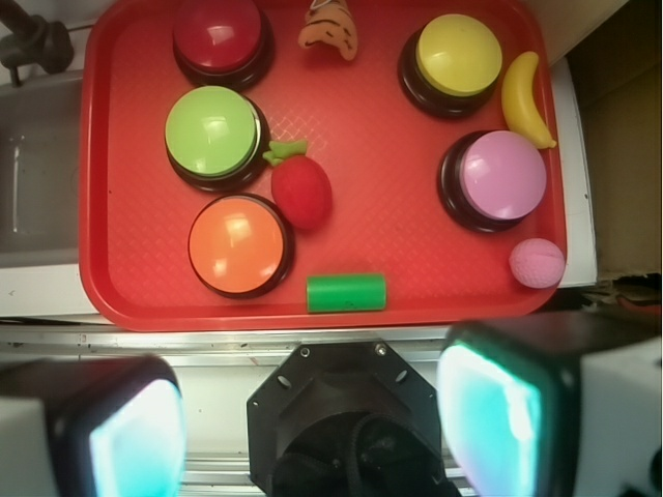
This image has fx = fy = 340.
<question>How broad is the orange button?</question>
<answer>Somewhere near 8.3 cm.</answer>
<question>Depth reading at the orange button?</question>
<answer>Estimated at 26.3 cm.</answer>
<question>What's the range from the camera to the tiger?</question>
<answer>It's about 26.2 cm away.</answer>
